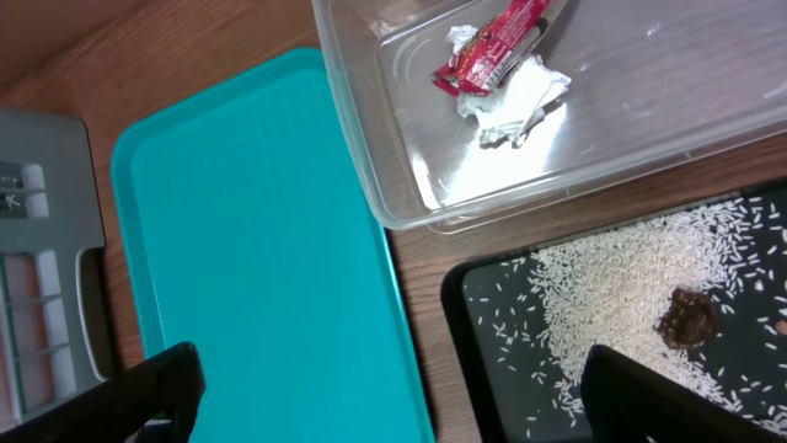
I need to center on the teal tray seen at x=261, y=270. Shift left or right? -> Left
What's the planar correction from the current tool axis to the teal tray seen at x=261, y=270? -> 5.2in to the left, then 5.6in down
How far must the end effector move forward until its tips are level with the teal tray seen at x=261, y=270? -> Approximately 10.8in
